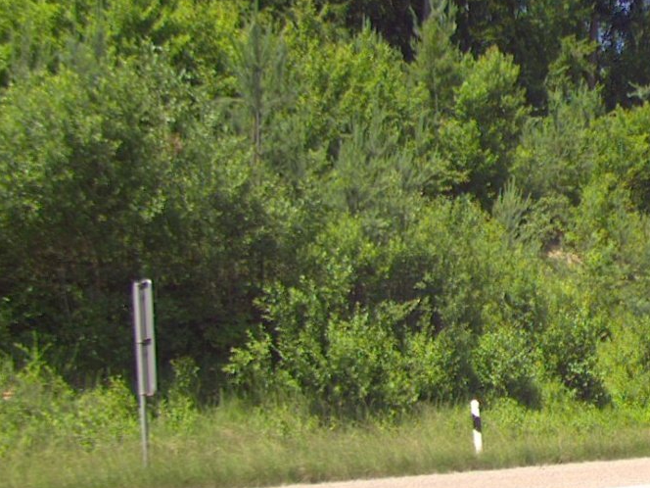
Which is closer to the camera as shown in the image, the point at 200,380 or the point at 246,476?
the point at 246,476

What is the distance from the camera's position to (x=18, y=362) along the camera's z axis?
53.7 ft

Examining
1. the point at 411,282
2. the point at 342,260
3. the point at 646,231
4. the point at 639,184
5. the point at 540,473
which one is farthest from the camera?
the point at 639,184

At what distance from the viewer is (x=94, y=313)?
55.1 ft

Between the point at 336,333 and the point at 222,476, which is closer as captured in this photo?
the point at 222,476

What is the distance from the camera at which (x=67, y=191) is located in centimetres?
1608

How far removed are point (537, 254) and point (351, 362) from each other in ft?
25.9

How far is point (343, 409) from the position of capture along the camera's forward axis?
17971mm

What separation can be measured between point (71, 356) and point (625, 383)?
12231 mm

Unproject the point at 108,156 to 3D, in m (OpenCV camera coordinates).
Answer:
(-3.49, -1.34, 17.37)

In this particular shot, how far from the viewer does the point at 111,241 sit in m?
16.7

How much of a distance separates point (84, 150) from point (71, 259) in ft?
5.94

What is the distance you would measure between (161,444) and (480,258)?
35.9 ft

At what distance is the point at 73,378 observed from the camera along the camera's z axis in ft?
54.3

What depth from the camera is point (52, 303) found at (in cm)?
1795

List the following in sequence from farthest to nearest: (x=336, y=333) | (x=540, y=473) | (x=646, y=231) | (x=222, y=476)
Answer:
(x=646, y=231)
(x=336, y=333)
(x=540, y=473)
(x=222, y=476)

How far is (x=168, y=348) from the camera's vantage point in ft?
58.4

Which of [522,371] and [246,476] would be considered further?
[522,371]

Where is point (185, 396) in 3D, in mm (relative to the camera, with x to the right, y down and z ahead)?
(-2275, 2459, 16740)

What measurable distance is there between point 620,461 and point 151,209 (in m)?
8.65

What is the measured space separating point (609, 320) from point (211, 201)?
1139cm

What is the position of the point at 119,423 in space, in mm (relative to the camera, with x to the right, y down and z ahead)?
(-3132, 2720, 15737)

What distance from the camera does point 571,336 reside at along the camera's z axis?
70.1 feet
